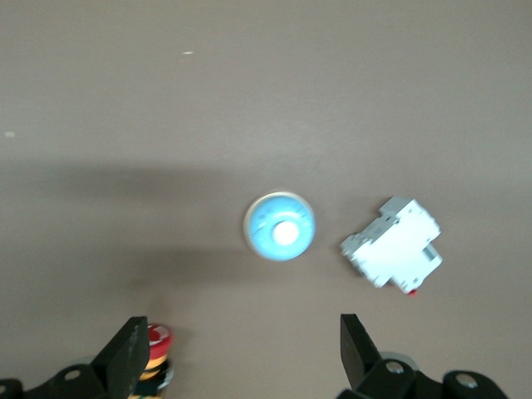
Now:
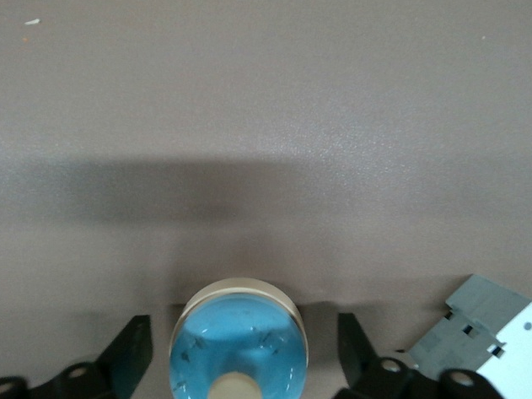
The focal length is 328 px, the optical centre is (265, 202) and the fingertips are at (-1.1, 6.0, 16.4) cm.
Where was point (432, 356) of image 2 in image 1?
[371, 231]
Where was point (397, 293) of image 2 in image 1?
[356, 203]
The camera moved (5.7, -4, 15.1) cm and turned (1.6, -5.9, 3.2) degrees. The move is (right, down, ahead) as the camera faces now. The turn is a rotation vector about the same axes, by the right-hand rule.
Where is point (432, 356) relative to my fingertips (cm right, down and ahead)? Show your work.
In image 1: (371, 231)
Lens distortion: small
With the camera's turn undone = (371, 231) rotated by (-1.6, 5.9, -3.2) degrees = (412, 234)
Parallax in y = 234 − 356 = -122 px
Pixels from centre = 234 − 202 = 32 px
Depth = (focal length × move down − pixels from centre × move ahead) ÷ parallax = (328 × (-4) − 32 × 15.1) ÷ (-122) = (-1312 − 483.2) ÷ (-122) = -1795.2 ÷ (-122) = 14.7 cm
Right of the camera ≈ 7.6 cm
Down from the camera ≈ 7.0 cm
Offset = (right, down, depth) − fingertips = (7.6, 7.0, 14.7) − (-1.1, 6.0, 16.4) = (8.7, 1.0, -1.7) cm
Between the fingers? no
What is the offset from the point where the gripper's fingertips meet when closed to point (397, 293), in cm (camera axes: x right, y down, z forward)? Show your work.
In image 1: (356, 203)
Lens distortion: small
With the camera's turn undone = (356, 203) rotated by (-1.6, 5.9, -3.2) degrees = (394, 206)
Parallax in y = 206 − 293 = -87 px
Pixels from centre = 206 − 202 = 4 px
Depth = (focal length × move down − pixels from centre × move ahead) ÷ parallax = (328 × (-4) − 4 × 15.1) ÷ (-87) = (-1312 − 60.4) ÷ (-87) = -1372.4 ÷ (-87) = 15.8 cm
Right of the camera = (x − centre x) × depth ÷ focal length = (397 − 265) × 15.8 ÷ 328 = 6.4 cm
Down from the camera = (y − centre y) × depth ÷ focal length = (293 − 202) × 15.8 ÷ 328 = 4.4 cm
Offset = (right, down, depth) − fingertips = (6.4, 4.4, 15.8) − (-1.1, 6.0, 16.4) = (7.5, -1.6, -0.6) cm
Between the fingers? no
